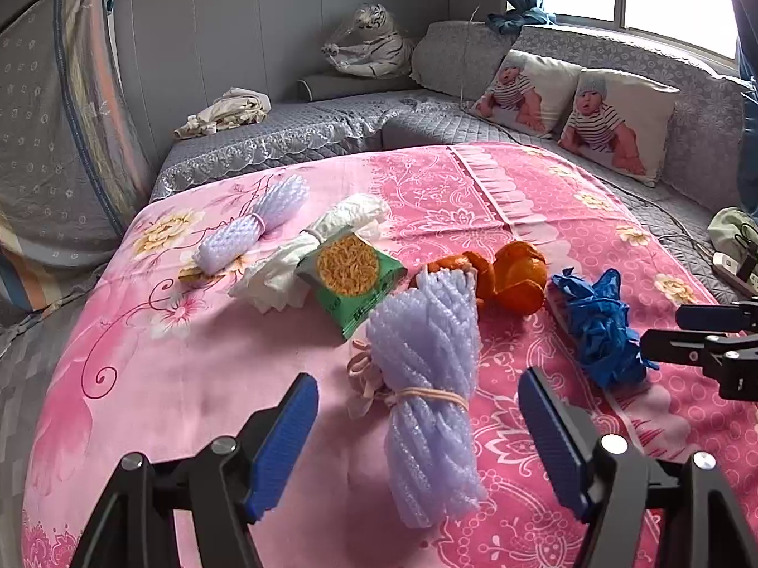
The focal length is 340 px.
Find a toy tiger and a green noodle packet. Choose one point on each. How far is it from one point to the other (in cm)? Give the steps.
Toy tiger: pixel (379, 52), depth ≈ 174.0 cm
Green noodle packet: pixel (351, 275), depth ≈ 25.2 cm
Difference across the image ≈ 146.2 cm
Depth difference = 174.0 - 25.2 = 148.8 cm
Total distance = sqrt(difference across the image^2 + depth difference^2) = sqrt(146.2^2 + 148.8^2) = 208.6 cm
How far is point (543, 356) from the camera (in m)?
0.229
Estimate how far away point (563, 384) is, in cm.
21.2
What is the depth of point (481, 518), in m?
0.148
